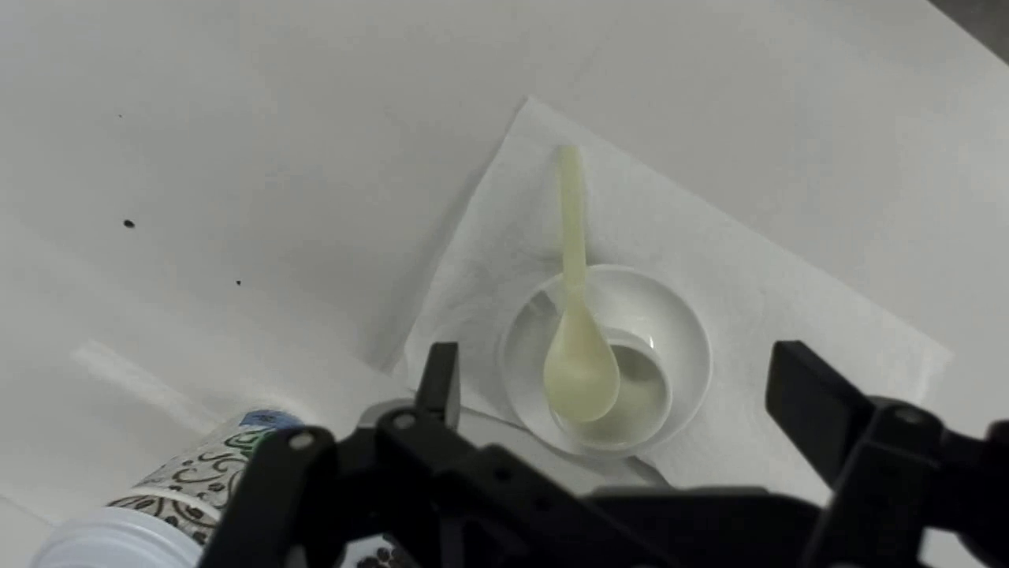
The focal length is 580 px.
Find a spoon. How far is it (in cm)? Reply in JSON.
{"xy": [579, 368], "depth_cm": 27.7}
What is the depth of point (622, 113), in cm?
30.8
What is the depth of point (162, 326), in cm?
36.9
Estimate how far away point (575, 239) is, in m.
0.324
